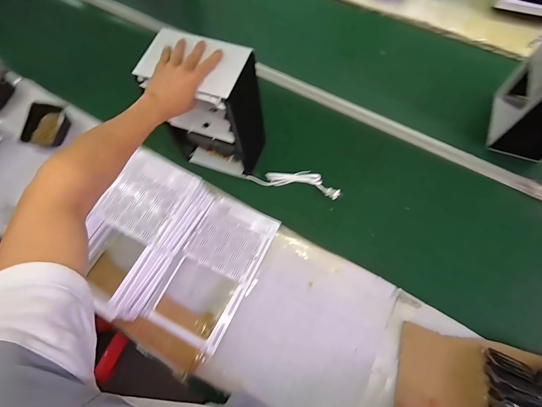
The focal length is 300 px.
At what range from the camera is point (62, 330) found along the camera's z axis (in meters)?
0.239

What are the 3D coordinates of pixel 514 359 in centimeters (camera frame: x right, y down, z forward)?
(50.9, 32.5, 62.2)

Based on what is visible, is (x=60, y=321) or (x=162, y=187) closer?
(x=60, y=321)

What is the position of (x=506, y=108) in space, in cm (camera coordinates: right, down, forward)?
(62.0, -24.9, 78.2)

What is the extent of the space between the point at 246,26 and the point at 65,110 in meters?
0.842

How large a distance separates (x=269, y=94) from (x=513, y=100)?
2.073 feet

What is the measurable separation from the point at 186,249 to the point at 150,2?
116.6 cm

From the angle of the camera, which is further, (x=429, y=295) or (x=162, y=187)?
(x=429, y=295)

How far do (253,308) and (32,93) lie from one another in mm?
1122

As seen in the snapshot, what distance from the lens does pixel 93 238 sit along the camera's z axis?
0.733 metres

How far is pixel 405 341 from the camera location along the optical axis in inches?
26.74

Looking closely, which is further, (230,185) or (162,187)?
(230,185)

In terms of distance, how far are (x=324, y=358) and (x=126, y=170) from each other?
64.5 centimetres

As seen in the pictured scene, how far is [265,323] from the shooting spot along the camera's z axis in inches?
27.48

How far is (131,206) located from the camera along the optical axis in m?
0.698

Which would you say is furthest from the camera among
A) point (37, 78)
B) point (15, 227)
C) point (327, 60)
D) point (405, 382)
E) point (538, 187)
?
point (327, 60)

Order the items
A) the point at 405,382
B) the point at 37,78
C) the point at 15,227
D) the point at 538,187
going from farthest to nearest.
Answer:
the point at 37,78
the point at 538,187
the point at 405,382
the point at 15,227

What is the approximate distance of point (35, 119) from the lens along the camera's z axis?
947 millimetres

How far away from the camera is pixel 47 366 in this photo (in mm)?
221

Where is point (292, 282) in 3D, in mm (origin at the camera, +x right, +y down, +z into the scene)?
(54, 193, 730)

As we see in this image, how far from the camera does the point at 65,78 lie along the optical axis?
1044 mm

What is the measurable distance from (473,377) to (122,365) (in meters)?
1.346

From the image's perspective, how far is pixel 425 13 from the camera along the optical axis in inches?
40.45
